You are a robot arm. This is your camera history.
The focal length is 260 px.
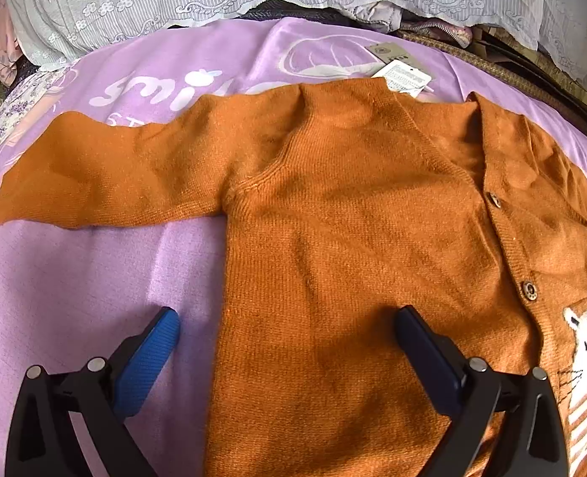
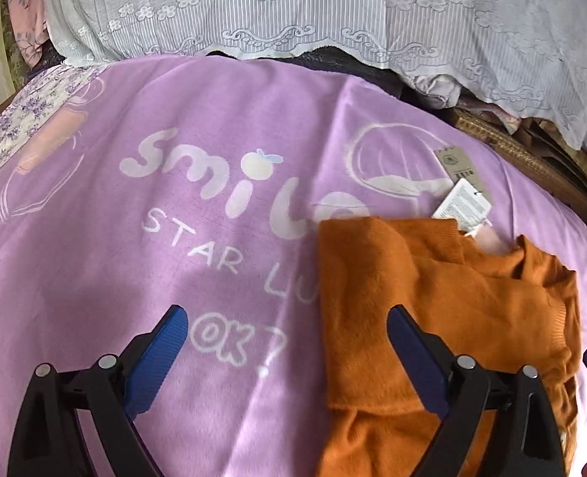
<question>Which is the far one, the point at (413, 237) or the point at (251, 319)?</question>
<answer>Comparing how far the point at (413, 237) and the point at (251, 319) are from the camera, the farther is the point at (413, 237).</answer>
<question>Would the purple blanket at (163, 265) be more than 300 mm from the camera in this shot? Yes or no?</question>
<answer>no</answer>
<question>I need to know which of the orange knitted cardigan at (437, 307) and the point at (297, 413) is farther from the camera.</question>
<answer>Comparing the orange knitted cardigan at (437, 307) with the point at (297, 413), the object at greater depth is the orange knitted cardigan at (437, 307).</answer>
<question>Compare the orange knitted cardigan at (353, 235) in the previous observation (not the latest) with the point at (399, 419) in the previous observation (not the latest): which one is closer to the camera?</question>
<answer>Depth-wise, of the orange knitted cardigan at (353, 235) in the previous observation (not the latest) and the point at (399, 419) in the previous observation (not the latest), the nearer is the point at (399, 419) in the previous observation (not the latest).</answer>
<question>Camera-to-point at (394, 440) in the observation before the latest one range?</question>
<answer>The depth of the point at (394, 440) in the observation before the latest one is 69 mm.</answer>
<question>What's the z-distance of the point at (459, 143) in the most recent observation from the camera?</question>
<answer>Along the camera's viewing axis, the point at (459, 143) in the most recent observation is 267 mm out.</answer>
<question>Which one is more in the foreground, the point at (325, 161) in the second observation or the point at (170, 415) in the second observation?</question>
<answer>In the depth comparison of the point at (325, 161) in the second observation and the point at (170, 415) in the second observation, the closer one is the point at (170, 415) in the second observation.</answer>
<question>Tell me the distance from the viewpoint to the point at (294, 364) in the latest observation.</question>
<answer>The point at (294, 364) in the latest observation is at a depth of 137 mm.</answer>
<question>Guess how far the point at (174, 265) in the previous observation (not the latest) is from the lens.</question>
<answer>The camera's distance to the point at (174, 265) in the previous observation (not the latest) comes out to 112 mm.</answer>
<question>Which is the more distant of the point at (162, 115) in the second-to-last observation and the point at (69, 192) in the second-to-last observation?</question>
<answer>Between the point at (69, 192) in the second-to-last observation and the point at (162, 115) in the second-to-last observation, the one that lies farther from the camera is the point at (162, 115) in the second-to-last observation.</answer>
